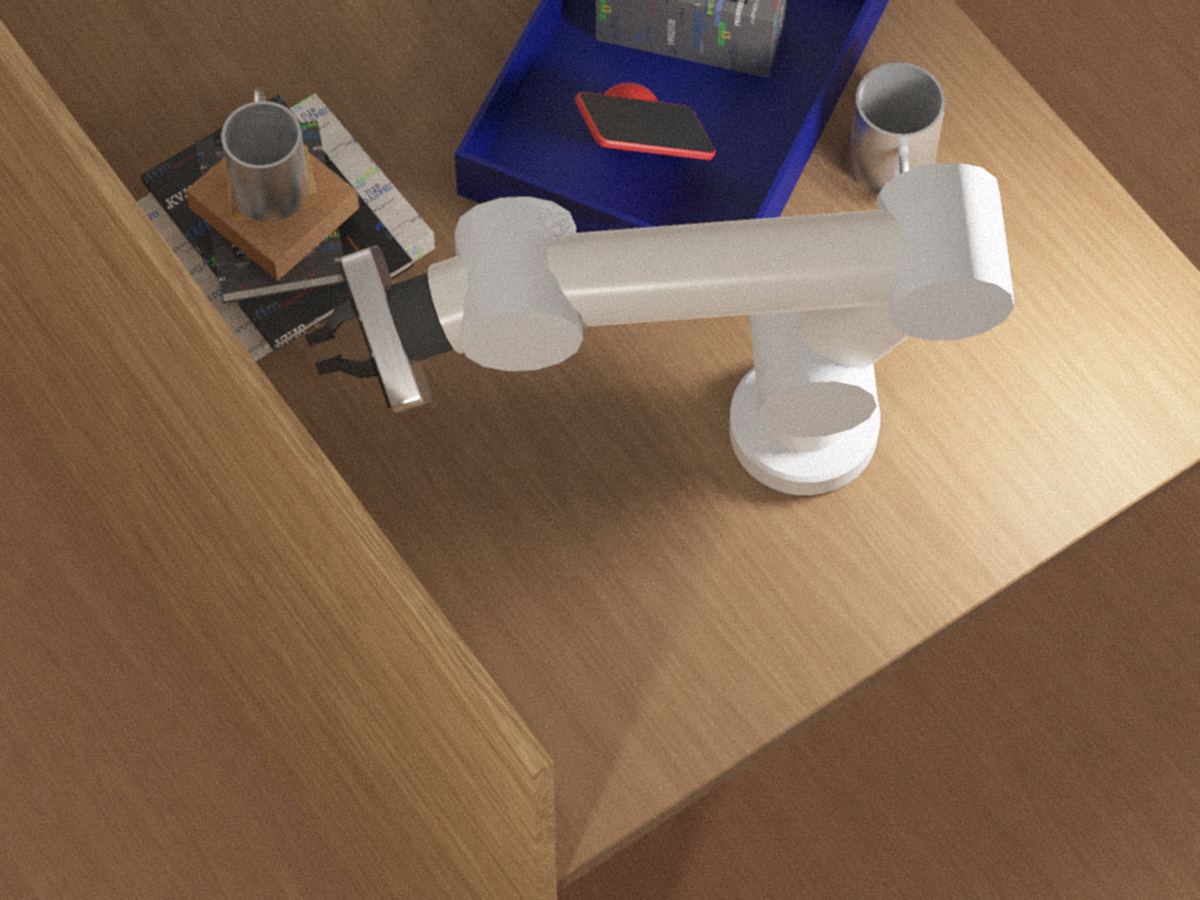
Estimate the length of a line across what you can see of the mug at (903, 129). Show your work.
Actual span ≈ 8.3 cm
Edge pixels: (853, 123), (939, 134)
Span in the image = √((939 − 853)² + (134 − 123)²) = 87 px
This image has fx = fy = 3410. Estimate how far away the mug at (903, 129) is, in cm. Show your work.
Depth = focal length × actual span / span in the image = 3410 × 8.3 / 87 = 325.3 cm
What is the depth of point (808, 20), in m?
3.46
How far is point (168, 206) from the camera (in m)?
3.31
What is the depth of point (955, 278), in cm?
289.6
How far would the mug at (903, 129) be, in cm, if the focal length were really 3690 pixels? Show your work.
Depth = focal length × actual span / span in the image = 3690 × 8.3 / 87 = 352.0 cm
